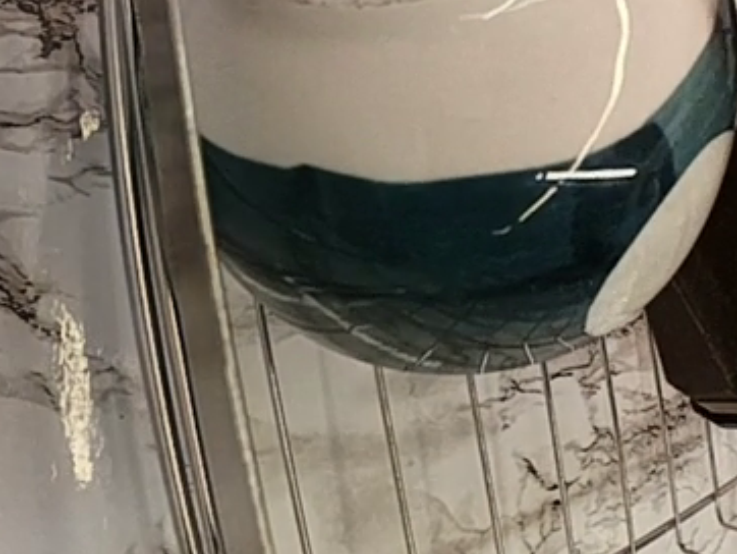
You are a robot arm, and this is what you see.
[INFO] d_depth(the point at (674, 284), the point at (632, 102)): 1.6 inches.
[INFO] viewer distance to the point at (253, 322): 7.4 inches.
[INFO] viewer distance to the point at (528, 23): 3.4 inches.
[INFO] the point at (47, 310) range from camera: 6.3 inches.
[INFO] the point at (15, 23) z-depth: 6.4 inches.
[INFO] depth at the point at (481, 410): 8.9 inches.
